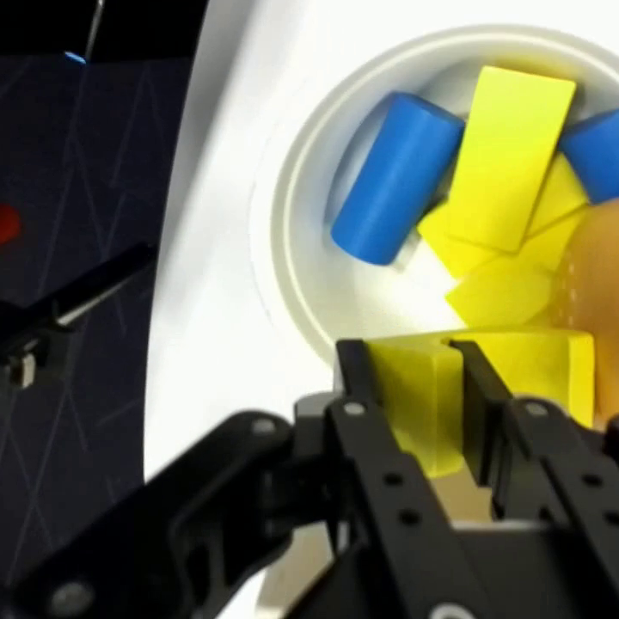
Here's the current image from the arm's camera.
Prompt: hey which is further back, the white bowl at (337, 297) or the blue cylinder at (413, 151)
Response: white bowl

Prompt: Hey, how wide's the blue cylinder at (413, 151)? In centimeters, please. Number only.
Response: 2.8

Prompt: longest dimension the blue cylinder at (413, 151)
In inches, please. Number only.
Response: 2.5

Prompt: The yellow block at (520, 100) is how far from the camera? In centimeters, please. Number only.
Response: 21.0

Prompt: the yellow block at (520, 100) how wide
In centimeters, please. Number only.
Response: 3.0

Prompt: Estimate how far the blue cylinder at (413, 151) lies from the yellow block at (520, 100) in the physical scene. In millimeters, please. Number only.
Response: 38

